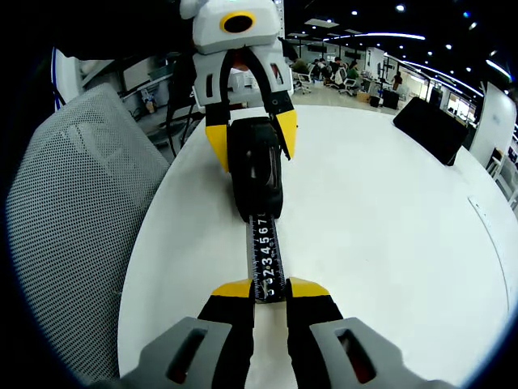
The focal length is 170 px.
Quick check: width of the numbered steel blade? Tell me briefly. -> Looks like 0.9 in.
